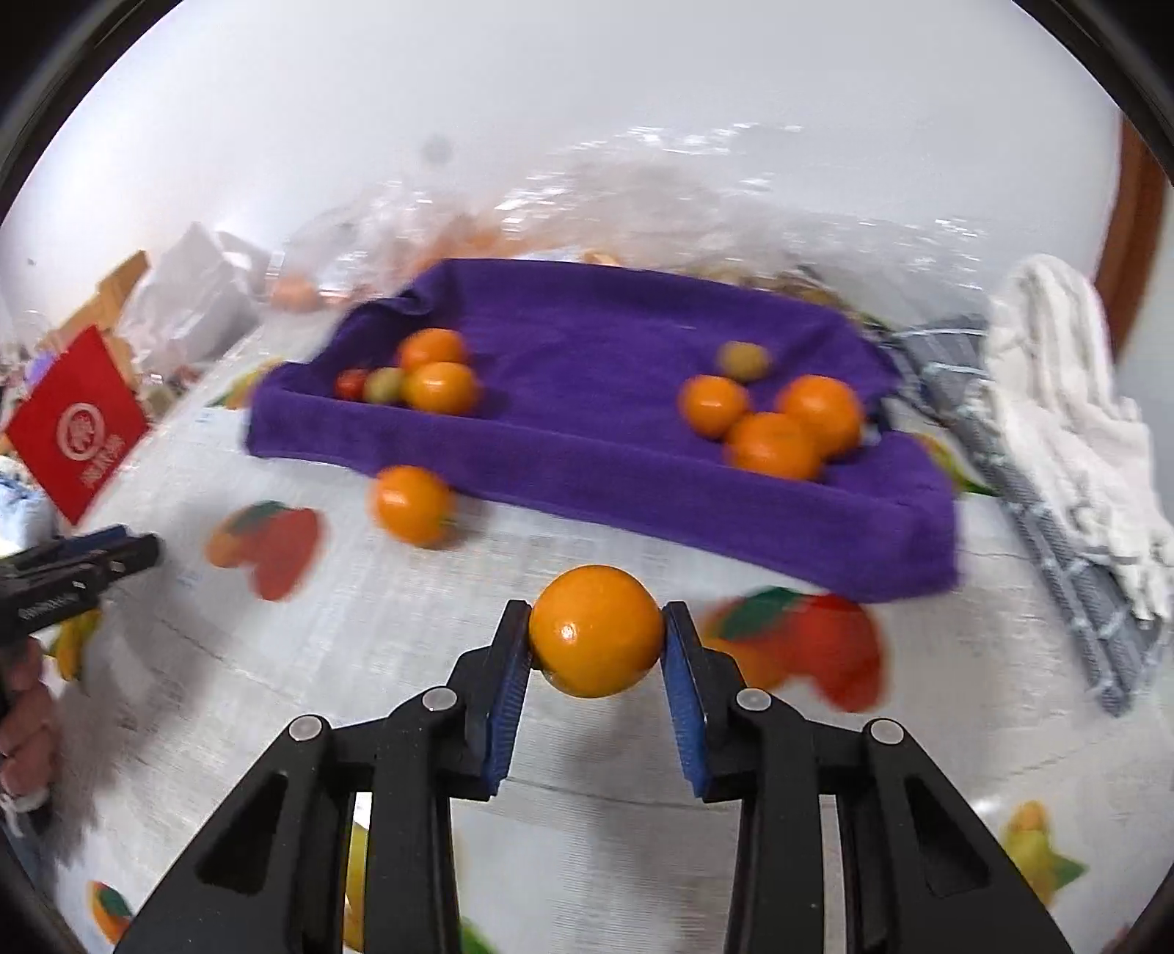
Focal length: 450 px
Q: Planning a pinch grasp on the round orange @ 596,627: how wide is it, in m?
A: 0.032 metres
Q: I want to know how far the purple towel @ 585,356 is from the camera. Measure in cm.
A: 27.6 centimetres or so.
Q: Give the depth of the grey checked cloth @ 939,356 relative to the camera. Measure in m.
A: I'd say 0.252 metres.
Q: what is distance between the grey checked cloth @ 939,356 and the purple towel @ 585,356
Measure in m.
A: Straight line: 0.263 metres.
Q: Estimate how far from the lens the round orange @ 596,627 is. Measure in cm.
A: I'd estimate 10.0 centimetres.
